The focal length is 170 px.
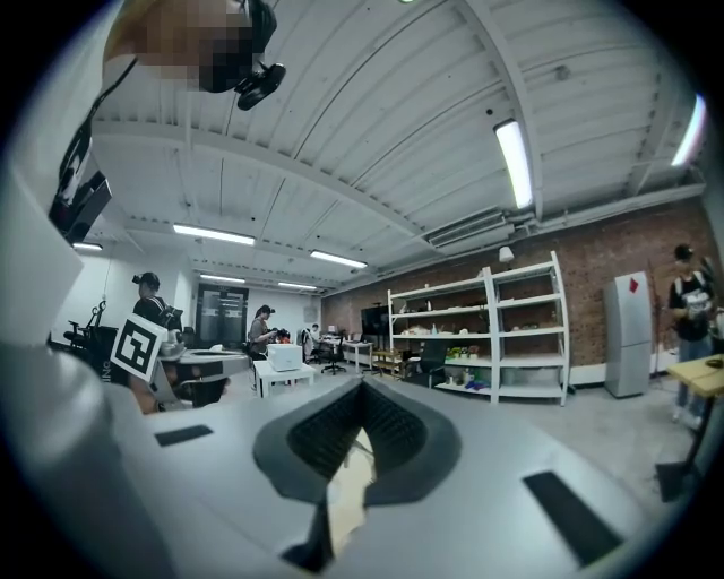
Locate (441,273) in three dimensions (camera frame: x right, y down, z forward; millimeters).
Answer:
(1636, -389, 3404)

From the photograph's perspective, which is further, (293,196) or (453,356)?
(453,356)

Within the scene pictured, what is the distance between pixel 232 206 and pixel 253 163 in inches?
44.21

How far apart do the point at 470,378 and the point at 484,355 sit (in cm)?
50.8

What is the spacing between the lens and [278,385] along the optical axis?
300.5cm

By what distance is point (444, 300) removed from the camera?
128.59 inches

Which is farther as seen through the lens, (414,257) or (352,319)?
(352,319)

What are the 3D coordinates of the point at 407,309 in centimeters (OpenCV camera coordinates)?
(100.0, 41.1, 383.1)

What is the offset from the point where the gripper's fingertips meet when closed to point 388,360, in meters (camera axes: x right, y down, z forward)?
(0.535, 1.449, 3.438)

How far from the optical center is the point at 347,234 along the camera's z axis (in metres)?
3.003

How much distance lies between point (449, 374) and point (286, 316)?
526.1 cm

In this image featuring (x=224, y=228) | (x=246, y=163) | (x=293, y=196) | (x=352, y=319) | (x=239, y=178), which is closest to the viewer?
(x=246, y=163)

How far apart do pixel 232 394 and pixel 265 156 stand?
351.8 centimetres

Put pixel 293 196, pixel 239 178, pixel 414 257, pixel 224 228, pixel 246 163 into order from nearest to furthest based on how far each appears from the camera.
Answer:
1. pixel 246 163
2. pixel 239 178
3. pixel 293 196
4. pixel 224 228
5. pixel 414 257

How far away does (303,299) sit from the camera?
6.106 meters

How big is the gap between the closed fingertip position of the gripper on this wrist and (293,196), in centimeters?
243.2

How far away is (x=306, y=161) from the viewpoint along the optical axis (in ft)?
4.822

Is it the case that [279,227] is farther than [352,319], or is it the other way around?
[352,319]

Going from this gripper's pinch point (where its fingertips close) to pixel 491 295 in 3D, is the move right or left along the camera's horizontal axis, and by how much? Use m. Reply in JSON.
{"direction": "right", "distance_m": 1.834}

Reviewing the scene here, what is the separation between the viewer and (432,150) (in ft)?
4.457

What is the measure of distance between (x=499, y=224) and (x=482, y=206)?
372 millimetres

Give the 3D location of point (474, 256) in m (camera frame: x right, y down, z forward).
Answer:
(2.114, -0.680, 2.901)

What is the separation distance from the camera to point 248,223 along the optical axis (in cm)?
237.1

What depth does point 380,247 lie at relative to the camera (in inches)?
139.97

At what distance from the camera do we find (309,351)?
157.95 inches

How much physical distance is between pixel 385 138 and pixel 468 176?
1120mm

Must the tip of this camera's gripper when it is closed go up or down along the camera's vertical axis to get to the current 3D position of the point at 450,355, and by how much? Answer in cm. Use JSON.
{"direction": "down", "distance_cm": 108.5}
